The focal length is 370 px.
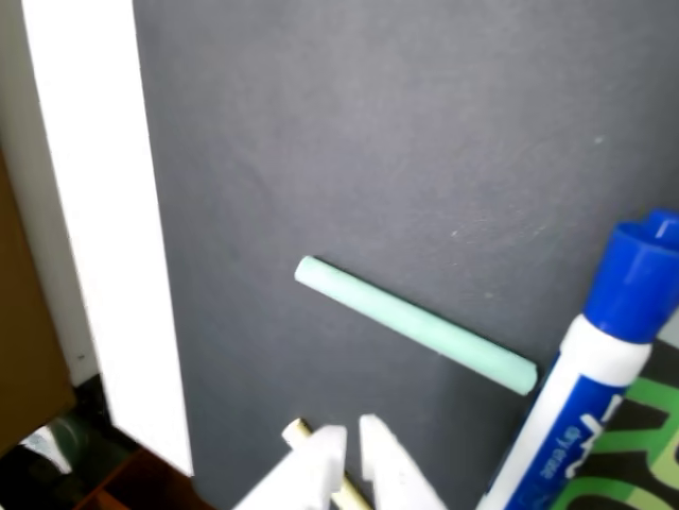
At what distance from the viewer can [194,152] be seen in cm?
14.3

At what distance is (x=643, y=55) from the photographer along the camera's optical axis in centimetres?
7.6

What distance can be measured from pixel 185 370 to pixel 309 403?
80 millimetres

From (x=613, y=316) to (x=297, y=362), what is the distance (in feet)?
0.377

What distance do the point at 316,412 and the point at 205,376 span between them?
68mm

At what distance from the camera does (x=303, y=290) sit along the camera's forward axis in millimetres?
143

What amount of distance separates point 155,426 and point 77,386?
0.190 metres

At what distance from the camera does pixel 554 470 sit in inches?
3.96

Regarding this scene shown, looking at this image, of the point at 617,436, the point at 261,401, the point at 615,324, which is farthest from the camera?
the point at 261,401

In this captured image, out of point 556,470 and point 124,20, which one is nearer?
point 556,470

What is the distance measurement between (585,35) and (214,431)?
0.234m

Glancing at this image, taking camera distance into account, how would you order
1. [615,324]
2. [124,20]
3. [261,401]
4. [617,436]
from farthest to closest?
1. [261,401]
2. [124,20]
3. [617,436]
4. [615,324]

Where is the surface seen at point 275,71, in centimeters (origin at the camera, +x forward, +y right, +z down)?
(11.6, -1.9, -5.9)

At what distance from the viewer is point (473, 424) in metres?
0.129

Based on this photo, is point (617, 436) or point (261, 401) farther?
point (261, 401)

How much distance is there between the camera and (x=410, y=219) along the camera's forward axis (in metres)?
0.113

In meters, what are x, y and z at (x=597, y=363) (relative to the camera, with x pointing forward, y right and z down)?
(0.087, 0.061, 0.024)

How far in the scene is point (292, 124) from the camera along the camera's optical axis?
0.120 m

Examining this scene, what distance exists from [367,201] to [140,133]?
103mm

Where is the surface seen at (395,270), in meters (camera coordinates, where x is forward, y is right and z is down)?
(0.121, 0.019, 0.003)

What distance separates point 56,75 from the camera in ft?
0.541

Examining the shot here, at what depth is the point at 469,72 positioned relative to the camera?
0.092m

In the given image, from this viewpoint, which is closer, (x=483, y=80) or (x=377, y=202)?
(x=483, y=80)
